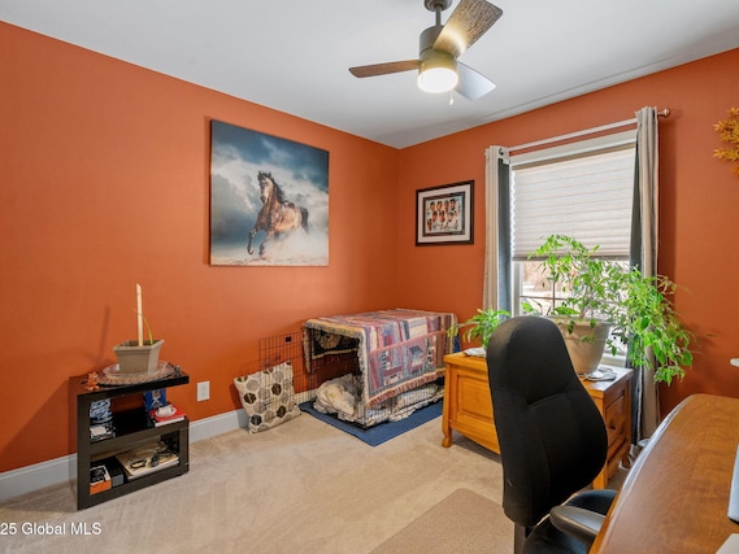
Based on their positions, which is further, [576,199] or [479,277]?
[479,277]

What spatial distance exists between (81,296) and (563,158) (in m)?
3.35

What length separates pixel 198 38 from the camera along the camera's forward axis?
2266mm

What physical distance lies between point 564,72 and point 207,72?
7.67 ft

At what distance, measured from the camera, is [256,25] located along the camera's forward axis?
2135 mm

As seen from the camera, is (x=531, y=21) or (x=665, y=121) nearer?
(x=531, y=21)

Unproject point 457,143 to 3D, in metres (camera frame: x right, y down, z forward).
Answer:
(0.83, -1.24, 3.65)

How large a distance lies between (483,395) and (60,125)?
2968 millimetres

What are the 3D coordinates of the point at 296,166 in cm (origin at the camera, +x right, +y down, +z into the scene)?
(-60, -92, 333)

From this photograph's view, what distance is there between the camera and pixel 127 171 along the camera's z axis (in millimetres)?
2538

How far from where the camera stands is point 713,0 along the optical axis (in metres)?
1.82

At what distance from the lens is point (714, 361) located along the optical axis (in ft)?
7.43

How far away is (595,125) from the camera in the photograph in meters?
2.76

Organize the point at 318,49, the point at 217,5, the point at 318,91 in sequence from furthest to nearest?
the point at 318,91, the point at 318,49, the point at 217,5

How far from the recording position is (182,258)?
2.77 m

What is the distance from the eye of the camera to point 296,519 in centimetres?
194

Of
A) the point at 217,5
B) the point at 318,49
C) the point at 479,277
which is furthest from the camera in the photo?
the point at 479,277

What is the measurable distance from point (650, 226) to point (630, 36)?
42.7 inches

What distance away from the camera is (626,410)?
92.7 inches

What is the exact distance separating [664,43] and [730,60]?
42 centimetres

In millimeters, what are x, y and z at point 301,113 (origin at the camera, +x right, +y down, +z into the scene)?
(-554, -1357, 3306)

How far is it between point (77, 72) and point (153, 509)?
2459mm

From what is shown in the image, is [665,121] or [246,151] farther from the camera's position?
[246,151]
